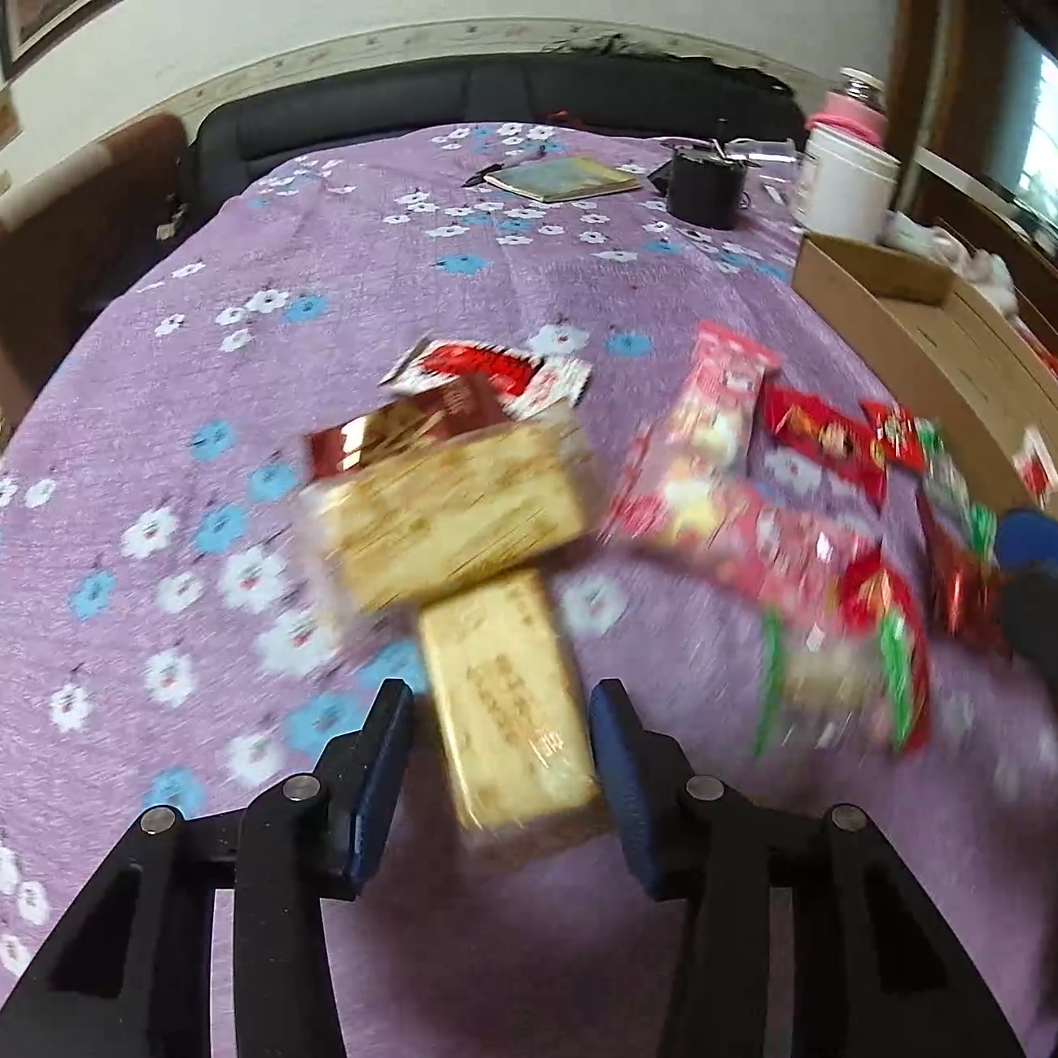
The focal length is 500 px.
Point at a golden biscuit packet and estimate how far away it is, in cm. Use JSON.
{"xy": [508, 701], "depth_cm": 11.6}
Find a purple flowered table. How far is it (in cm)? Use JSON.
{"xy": [142, 391], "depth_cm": 20.0}
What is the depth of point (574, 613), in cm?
13.9
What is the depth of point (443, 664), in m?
0.12
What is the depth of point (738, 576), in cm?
13.0
